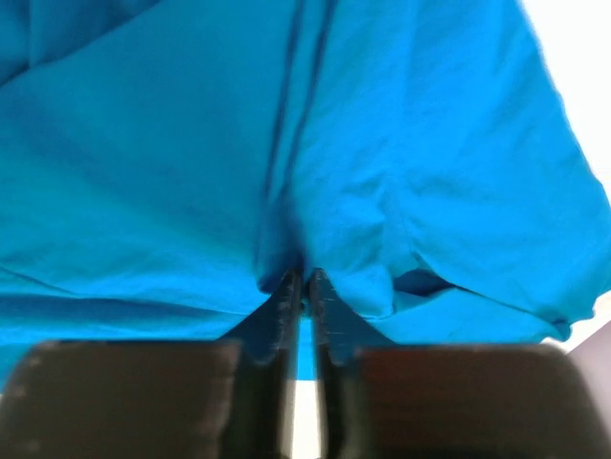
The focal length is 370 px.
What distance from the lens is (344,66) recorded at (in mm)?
114

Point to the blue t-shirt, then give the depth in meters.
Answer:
(143,171), 0.109 meters

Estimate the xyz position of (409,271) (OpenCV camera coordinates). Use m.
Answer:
(0.060, 0.029, 0.213)

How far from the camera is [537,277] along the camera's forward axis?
314 millimetres

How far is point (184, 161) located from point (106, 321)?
2.65 inches

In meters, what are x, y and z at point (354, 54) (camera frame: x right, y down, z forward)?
(0.015, -0.050, 0.113)

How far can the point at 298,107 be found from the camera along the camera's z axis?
11.7 cm

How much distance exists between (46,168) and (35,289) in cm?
4.3

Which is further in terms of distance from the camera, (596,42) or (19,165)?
(596,42)

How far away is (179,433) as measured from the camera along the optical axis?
1.17 inches

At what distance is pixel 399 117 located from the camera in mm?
135

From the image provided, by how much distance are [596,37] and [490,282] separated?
0.16m

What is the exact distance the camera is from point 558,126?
0.19 metres

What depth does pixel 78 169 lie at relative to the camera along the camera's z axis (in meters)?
0.10

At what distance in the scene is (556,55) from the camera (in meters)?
0.16

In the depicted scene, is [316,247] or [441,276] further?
[441,276]

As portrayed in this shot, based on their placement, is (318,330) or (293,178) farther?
(293,178)

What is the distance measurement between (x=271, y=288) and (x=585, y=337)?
700 mm
